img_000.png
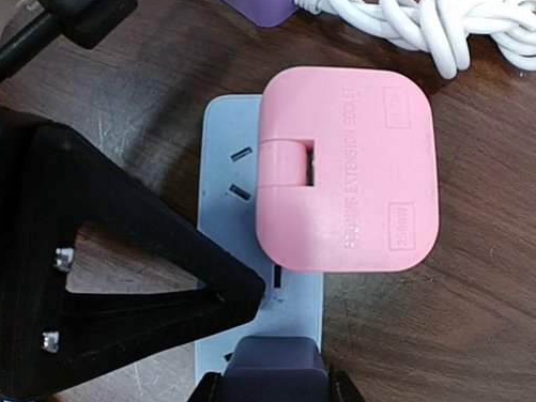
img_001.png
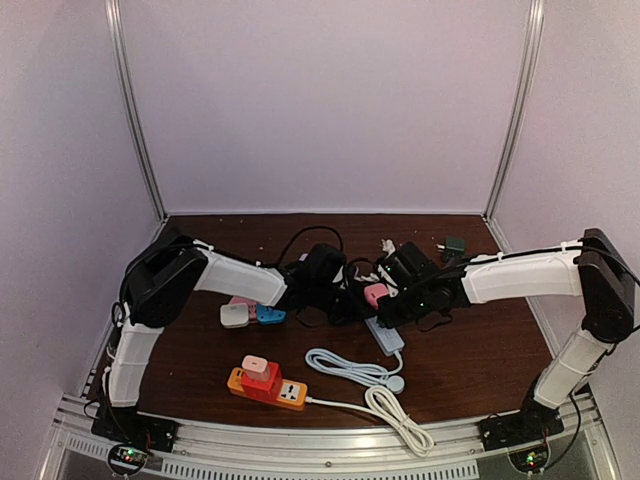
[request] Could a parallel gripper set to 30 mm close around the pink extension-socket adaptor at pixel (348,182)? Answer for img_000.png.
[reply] No
